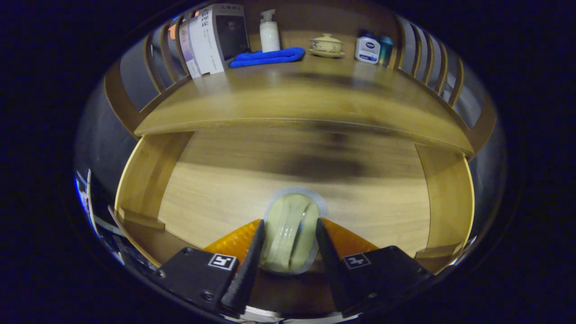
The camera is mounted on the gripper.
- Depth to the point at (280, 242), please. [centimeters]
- 11.4 centimeters
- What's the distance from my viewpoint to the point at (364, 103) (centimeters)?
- 11.1 centimeters
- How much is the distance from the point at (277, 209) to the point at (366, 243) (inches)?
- 3.7 inches
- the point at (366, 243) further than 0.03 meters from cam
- yes
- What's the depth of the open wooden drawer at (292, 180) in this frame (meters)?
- 0.205 meters
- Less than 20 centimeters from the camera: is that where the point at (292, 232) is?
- yes
